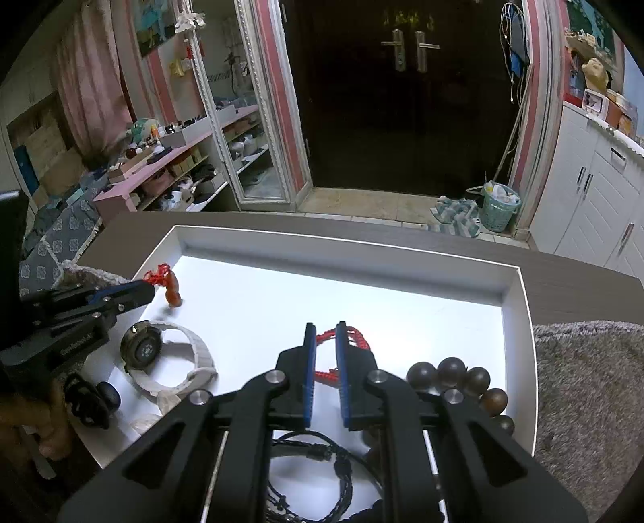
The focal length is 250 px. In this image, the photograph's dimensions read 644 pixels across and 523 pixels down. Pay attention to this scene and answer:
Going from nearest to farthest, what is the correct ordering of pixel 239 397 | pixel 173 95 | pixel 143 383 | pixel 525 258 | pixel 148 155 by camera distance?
pixel 239 397, pixel 143 383, pixel 525 258, pixel 148 155, pixel 173 95

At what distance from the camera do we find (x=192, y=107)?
1196 mm

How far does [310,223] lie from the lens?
263 mm

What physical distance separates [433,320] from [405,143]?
1.508 meters

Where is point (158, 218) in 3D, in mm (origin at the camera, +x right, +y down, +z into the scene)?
(-271, -76, 340)

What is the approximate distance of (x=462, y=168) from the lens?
134.1cm

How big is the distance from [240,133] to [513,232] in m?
2.049

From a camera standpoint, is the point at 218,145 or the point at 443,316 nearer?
the point at 443,316

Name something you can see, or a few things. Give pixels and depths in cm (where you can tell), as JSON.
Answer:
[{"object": "tray floor", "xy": [402, 314], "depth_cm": 17.3}, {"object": "red braided cord bracelet", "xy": [354, 337]}, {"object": "white strap", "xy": [161, 358], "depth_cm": 16.5}, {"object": "charm", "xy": [167, 284], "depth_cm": 18.2}, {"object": "black cord bracelet", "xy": [318, 474]}]

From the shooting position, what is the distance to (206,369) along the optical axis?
14.3cm

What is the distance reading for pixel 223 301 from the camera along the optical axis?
0.656 feet

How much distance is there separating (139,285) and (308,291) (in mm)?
141

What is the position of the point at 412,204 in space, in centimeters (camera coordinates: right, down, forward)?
(59.7, -39.8, 153.9)

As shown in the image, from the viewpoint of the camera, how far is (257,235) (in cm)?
20.9

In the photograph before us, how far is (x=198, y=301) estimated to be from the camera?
0.203 metres

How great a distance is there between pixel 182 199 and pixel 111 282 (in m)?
1.229

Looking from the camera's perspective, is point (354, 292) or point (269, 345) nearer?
point (269, 345)

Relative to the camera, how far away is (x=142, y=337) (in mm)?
143
